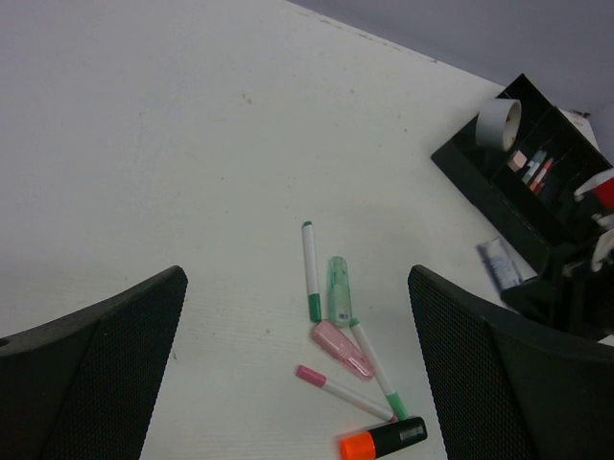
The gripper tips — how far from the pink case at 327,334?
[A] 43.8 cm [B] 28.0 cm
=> B
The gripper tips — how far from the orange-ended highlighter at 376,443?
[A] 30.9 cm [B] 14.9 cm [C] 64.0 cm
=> A
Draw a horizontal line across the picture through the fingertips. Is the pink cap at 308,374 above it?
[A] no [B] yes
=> A
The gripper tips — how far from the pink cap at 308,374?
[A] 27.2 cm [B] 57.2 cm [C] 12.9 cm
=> A
